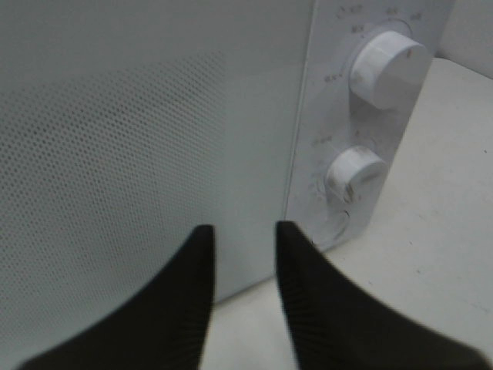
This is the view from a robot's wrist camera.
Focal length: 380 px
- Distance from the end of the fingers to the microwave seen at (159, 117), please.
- approx. 3.0 in
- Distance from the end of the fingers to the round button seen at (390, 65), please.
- approx. 5.2 in
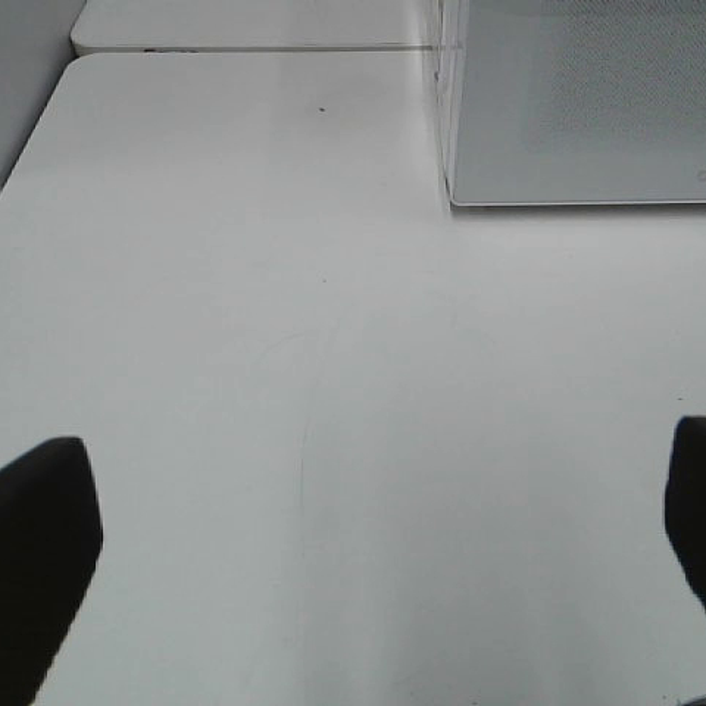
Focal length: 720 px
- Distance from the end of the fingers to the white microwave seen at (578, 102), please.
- approx. 16.2 in
